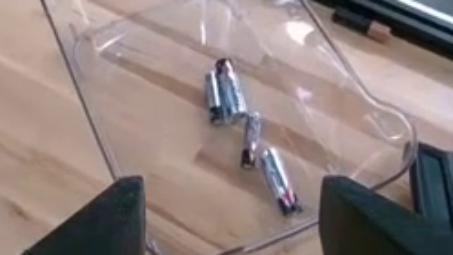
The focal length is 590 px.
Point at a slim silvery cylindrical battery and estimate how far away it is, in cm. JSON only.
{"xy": [273, 170], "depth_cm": 43.8}
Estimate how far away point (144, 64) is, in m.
0.488
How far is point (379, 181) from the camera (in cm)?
43.8
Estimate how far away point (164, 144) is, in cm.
45.2
